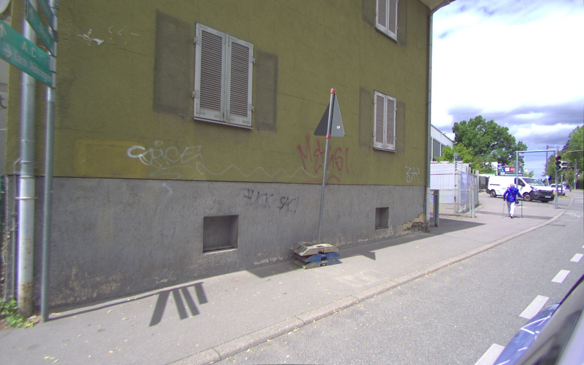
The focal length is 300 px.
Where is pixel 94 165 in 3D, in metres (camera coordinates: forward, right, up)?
(3.49, -2.23, 0.15)

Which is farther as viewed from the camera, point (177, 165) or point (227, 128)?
point (227, 128)

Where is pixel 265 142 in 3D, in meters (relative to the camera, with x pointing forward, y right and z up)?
(5.09, -0.38, 0.60)

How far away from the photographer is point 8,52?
229 cm

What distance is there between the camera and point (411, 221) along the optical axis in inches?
327

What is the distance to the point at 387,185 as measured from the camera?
24.7 ft

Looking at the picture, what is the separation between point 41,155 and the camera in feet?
10.4

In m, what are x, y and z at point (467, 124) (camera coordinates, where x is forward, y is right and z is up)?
(73.84, 44.02, 12.91)

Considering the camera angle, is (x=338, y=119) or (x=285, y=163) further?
(x=338, y=119)

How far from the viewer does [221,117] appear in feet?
14.8

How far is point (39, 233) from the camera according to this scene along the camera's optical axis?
3121mm

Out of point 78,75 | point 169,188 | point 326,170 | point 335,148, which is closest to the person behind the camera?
point 78,75

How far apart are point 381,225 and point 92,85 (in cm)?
656

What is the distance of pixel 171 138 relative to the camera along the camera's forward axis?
407 centimetres

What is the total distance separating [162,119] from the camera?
398 cm

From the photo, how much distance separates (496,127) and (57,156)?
3464 inches

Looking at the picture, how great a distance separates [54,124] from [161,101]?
122 cm

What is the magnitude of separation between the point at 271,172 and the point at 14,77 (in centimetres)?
338

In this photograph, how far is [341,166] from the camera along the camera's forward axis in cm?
635

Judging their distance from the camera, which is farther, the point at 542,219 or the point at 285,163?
the point at 542,219

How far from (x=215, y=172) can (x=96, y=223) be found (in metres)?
1.61

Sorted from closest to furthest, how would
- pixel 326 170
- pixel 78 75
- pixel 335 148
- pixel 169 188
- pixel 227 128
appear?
pixel 78 75 < pixel 169 188 < pixel 227 128 < pixel 326 170 < pixel 335 148

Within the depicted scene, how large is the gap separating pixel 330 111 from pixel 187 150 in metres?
2.56
